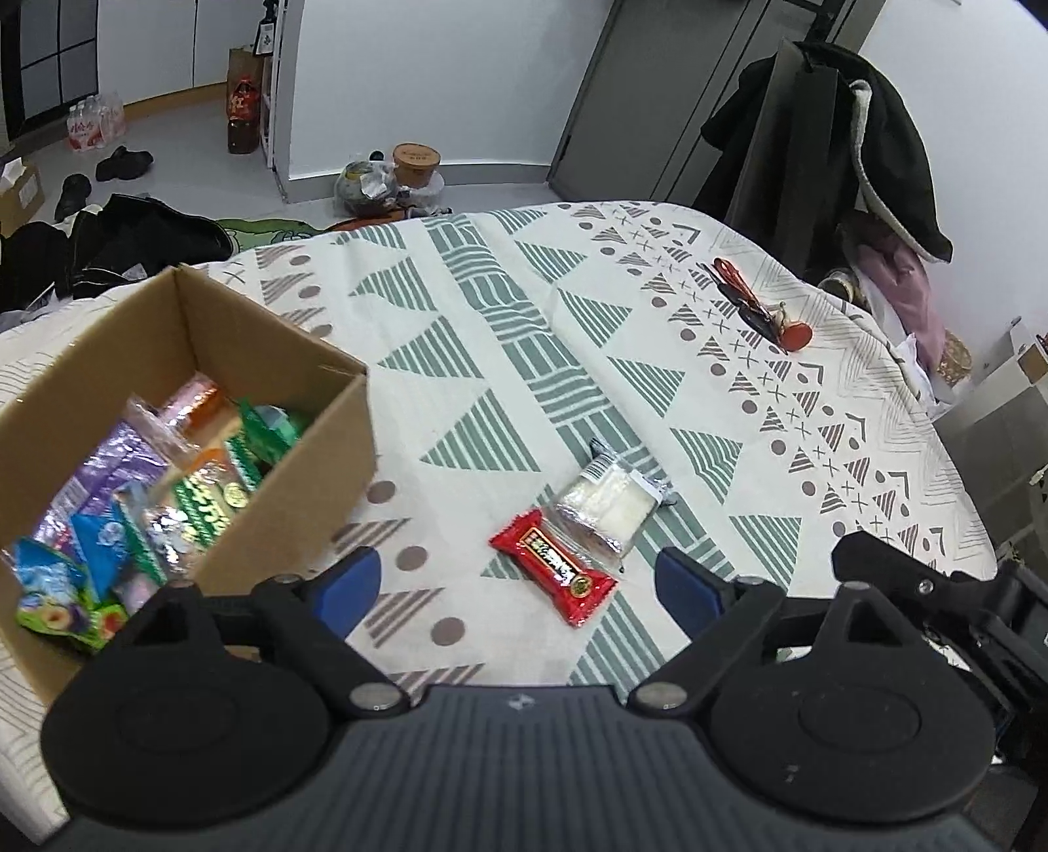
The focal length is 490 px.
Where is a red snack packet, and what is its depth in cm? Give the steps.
Position in the image: (554, 565)
Edge pixels: (511, 522), (598, 608)
Size in the image = sqrt((598 - 511)^2 + (608 - 522)^2) = 122 px
Physical size: about 7.1 cm
Distance = focal length * physical size / size in the image = 490 * 7.1 / 122 = 28.5 cm
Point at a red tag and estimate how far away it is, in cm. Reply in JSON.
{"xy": [797, 337], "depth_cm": 49.3}
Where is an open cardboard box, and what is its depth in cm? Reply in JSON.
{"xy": [317, 470], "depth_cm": 19.5}
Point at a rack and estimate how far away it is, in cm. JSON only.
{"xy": [813, 158], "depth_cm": 51.6}
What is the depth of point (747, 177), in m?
0.637
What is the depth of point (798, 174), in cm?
55.5
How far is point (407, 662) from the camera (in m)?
0.223
